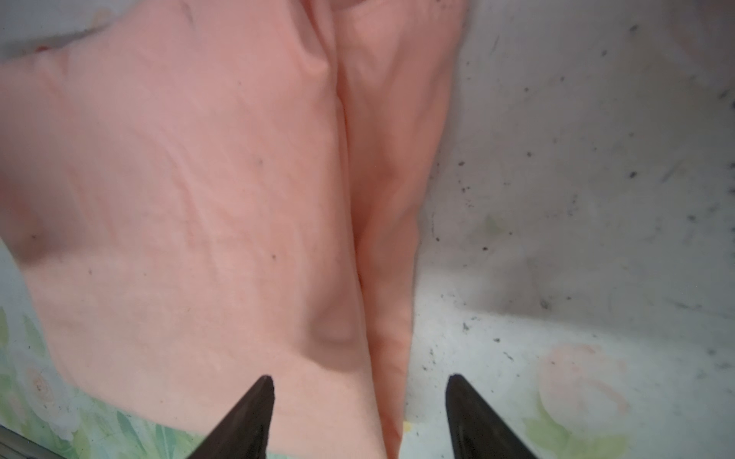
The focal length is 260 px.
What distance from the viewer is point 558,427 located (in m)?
0.12

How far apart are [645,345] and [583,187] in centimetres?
6.5

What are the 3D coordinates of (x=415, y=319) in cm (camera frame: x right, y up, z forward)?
(2.8, -3.7, 13.1)

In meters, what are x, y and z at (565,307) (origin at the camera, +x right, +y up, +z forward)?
(0.087, -0.026, 0.109)

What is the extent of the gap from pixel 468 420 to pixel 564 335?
6.9 centimetres

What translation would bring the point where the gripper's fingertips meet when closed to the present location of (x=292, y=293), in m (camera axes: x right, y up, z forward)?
(-0.028, 0.030, 0.016)

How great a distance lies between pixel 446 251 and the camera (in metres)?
0.12

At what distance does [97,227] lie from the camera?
0.14m

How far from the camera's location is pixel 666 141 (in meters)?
0.09

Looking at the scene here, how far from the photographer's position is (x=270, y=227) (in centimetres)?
10.6

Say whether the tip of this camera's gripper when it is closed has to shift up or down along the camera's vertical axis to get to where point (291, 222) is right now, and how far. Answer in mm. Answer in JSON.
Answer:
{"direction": "up", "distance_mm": 58}

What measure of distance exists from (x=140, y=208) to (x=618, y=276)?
0.21m

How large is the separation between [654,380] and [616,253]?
0.05m

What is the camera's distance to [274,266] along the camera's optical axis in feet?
0.36

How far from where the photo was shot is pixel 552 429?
12.2 centimetres

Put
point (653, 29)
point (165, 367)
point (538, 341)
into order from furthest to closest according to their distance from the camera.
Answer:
point (165, 367) → point (538, 341) → point (653, 29)

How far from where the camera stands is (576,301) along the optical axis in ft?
0.35

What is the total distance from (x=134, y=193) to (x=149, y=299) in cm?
5.2

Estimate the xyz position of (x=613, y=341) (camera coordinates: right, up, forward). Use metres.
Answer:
(0.105, -0.038, 0.106)

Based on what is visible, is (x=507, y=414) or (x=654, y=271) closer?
(x=654, y=271)

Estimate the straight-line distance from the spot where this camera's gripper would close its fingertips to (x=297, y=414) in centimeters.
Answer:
5.2

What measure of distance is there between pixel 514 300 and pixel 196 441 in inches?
10.60

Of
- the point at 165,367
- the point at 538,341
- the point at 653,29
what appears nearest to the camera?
the point at 653,29

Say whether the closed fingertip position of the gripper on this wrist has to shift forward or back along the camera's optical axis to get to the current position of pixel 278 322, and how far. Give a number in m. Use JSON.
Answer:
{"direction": "forward", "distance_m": 0.021}

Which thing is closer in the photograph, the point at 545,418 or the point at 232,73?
the point at 232,73

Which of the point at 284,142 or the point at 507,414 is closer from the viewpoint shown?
the point at 284,142

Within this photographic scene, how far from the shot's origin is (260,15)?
0.276 ft
